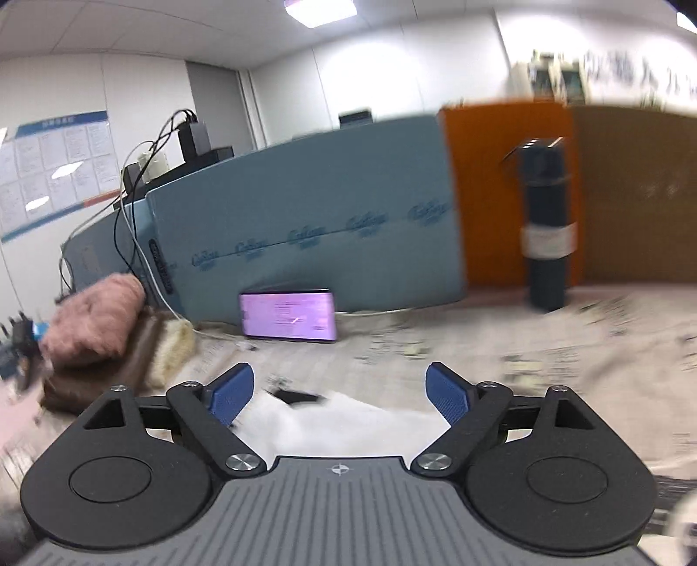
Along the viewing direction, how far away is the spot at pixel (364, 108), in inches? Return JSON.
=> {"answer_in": 131.9}
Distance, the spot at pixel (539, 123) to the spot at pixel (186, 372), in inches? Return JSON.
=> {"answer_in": 23.8}
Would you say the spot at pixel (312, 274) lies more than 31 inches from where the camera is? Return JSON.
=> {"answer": false}
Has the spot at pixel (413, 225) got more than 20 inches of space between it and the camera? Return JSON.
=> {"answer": false}
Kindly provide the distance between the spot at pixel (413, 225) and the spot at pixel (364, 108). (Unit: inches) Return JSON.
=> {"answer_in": 140.2}
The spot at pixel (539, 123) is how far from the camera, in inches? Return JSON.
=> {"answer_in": 13.4}
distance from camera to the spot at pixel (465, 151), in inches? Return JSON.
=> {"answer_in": 16.0}
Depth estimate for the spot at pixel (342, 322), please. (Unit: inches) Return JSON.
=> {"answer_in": 18.0}
